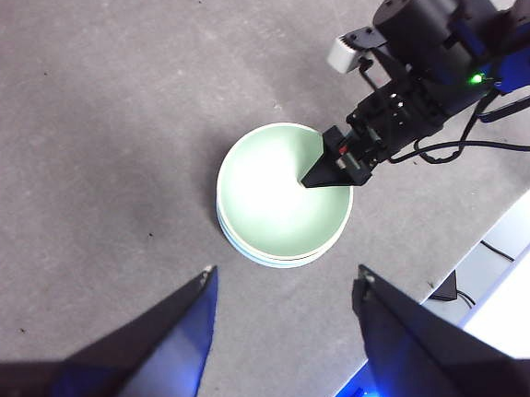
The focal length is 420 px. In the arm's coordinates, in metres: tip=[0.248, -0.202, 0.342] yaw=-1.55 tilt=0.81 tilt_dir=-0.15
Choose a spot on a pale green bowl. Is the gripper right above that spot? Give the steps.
Pale green bowl: at (278, 218)
Spot straight below the gripper: (233, 358)
Offset right in the image ≈ 0.038 m
Offset up in the image ≈ 0.129 m
Image right, in the arm's axes = (cos(yaw), sin(yaw)) = (cos(-1.55), sin(-1.55)) = (0.021, -1.000)
Image up, in the arm's axes = (-sin(yaw), cos(yaw)) = (1.000, 0.021)
Move = offset right * image right + offset up * image up = 0.038 * (0.021, -1.000) + 0.129 * (1.000, 0.021) = (0.130, -0.035) m
New position = tip + move = (0.248, -0.202) + (0.130, -0.035) = (0.378, -0.237) m
Distance to move = sqrt(0.130^2 + (-0.035)^2) = 0.135 m
Lined up (within 0.02 m)? 0.135 >= 0.02, so no
